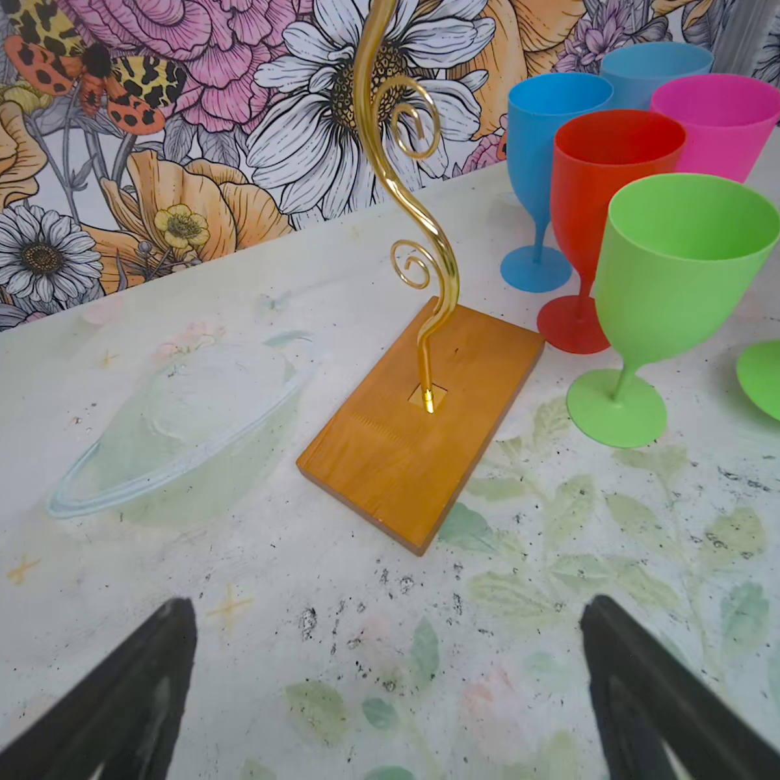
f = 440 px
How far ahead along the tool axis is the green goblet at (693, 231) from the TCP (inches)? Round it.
About 9 in.
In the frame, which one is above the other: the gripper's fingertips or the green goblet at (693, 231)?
The green goblet at (693, 231) appears above the gripper's fingertips in the frame.
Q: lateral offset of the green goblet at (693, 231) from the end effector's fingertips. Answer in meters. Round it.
Should be 0.19 m right.
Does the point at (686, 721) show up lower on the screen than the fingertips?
Yes.
